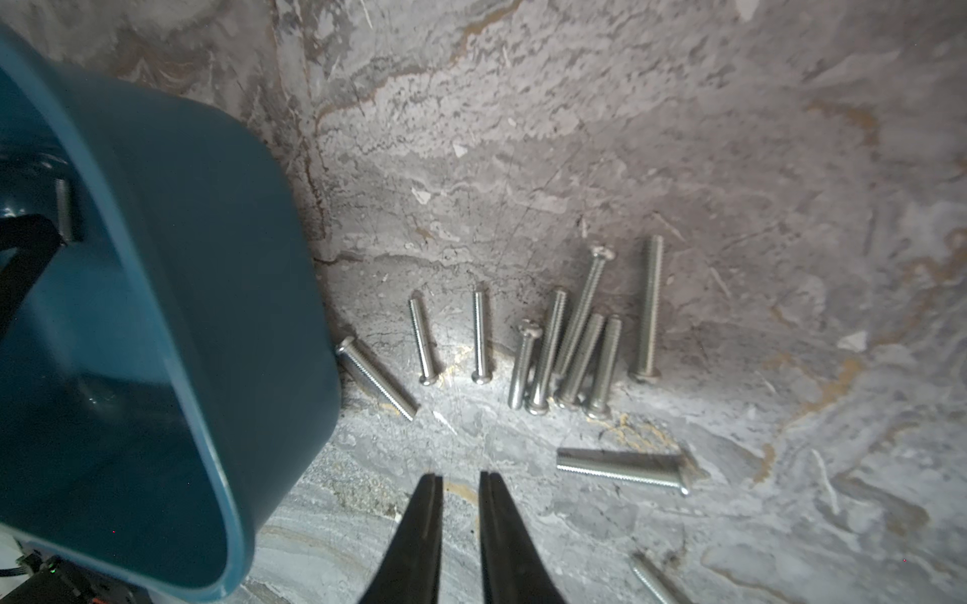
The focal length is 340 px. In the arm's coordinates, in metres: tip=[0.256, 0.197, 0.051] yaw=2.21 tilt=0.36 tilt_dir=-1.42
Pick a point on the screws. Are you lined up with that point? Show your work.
Screws: at (648, 309)
Spot straight below the gripper: (501, 404)
Gap right in the image ~ 0.046 m
Gap up in the image ~ 0.043 m
Image right, in the arm's axes = (cos(yaw), sin(yaw)) = (cos(2.21), sin(2.21)) = (-0.597, 0.803)
Image up, in the arm's axes = (-sin(yaw), cos(yaw)) = (-0.803, -0.597)
Move = gap right * image right + gap up * image up = 0.046 * (-0.597, 0.803) + 0.043 * (-0.803, -0.597) = (-0.062, 0.011) m
Target = tip + move = (0.256, 0.197) + (-0.062, 0.011) = (0.194, 0.208) m
Length of the move = sqrt((-0.062)**2 + 0.011**2) = 0.063 m
Lined up (within 0.02 m)? 0.063 >= 0.02, so no
